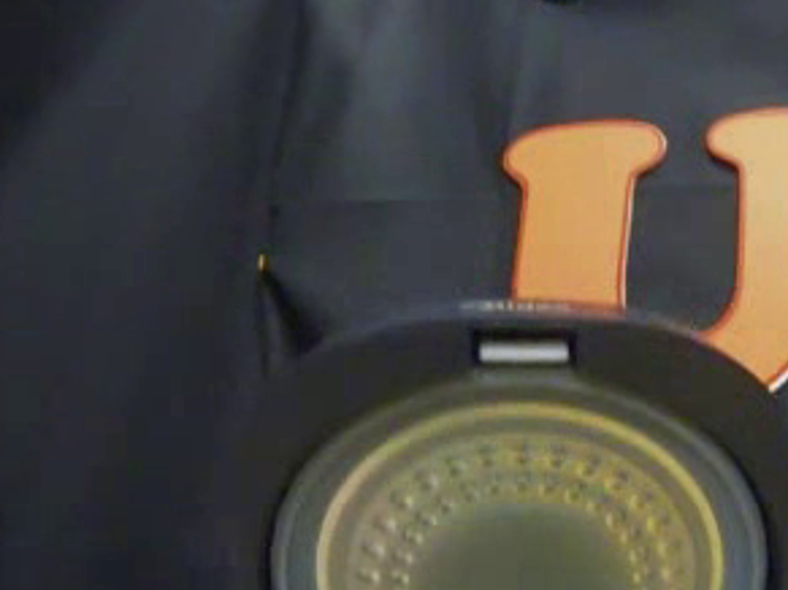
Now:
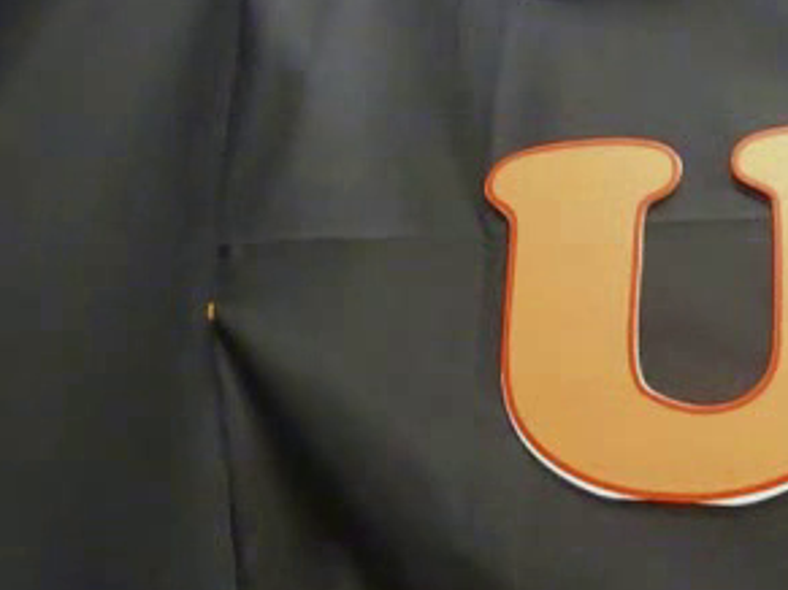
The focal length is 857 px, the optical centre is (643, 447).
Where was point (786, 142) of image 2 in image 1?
[753, 122]
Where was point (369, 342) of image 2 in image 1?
[397, 289]
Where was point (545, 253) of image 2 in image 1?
[550, 213]
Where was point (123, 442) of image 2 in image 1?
[175, 370]
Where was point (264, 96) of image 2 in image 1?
[314, 83]
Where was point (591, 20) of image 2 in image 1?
[596, 23]
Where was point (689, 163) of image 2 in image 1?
[672, 140]
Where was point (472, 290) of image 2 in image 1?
[488, 245]
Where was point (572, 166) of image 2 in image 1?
[575, 142]
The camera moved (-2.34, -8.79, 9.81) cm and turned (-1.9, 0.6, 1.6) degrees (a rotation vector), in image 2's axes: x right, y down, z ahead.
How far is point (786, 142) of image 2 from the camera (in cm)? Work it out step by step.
Same point in image 1: (753, 122)
Lens distortion: too large to triangulate
Estimated depth: about 53.9 cm
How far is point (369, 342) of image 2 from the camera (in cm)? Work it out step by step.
Same point in image 1: (397, 289)
Lens distortion: too large to triangulate
Estimated depth: about 62.6 cm
